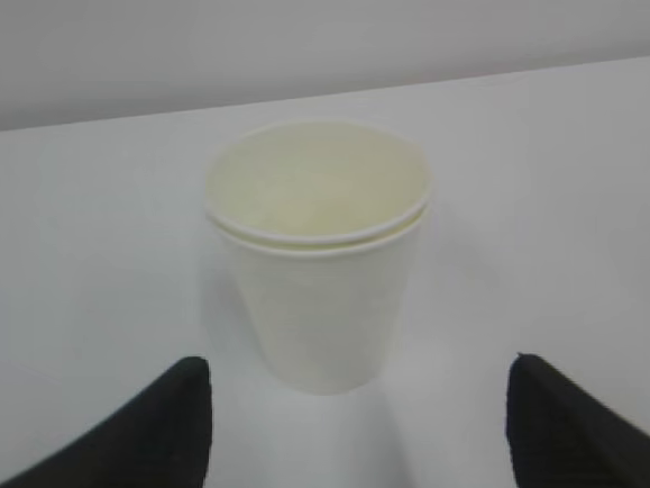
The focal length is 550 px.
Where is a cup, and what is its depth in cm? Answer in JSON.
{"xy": [316, 205], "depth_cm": 20.0}
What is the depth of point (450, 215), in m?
0.301
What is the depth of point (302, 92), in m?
0.426
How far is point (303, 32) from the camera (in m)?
0.394
